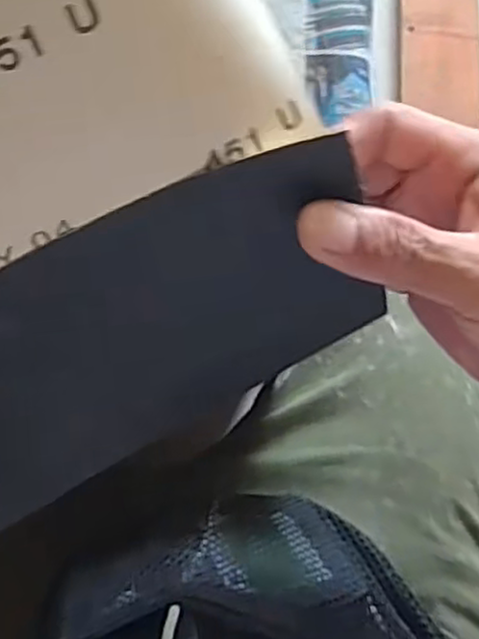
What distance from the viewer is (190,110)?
0.716 feet

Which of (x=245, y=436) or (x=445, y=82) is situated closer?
(x=245, y=436)

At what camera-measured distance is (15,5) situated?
0.570ft

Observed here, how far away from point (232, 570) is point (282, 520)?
0.052m

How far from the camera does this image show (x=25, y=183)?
0.212 m

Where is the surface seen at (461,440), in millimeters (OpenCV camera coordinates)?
(151, 78, 531)

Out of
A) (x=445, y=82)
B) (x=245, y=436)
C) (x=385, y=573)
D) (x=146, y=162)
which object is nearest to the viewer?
(x=146, y=162)

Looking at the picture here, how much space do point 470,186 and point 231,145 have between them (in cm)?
8.9

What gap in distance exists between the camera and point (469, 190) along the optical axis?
0.838ft

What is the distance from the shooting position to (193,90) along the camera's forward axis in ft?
0.706

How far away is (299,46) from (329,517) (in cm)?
25.5

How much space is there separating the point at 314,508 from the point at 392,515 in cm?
12.2

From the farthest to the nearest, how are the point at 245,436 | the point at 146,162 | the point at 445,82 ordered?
the point at 445,82 > the point at 245,436 > the point at 146,162

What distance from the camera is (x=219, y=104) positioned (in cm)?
22.3

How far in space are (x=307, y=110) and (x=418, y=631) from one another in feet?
0.867

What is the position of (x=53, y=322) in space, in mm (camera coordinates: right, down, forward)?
(-73, 0, 271)

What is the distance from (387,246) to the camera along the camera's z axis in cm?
23.8

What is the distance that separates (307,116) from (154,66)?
0.065 m

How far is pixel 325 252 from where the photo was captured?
0.241 meters

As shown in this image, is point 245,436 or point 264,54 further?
point 245,436

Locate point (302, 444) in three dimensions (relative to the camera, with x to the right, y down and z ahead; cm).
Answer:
(4.2, 8.4, 53.3)

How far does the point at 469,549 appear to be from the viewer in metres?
0.512

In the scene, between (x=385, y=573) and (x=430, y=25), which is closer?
(x=385, y=573)
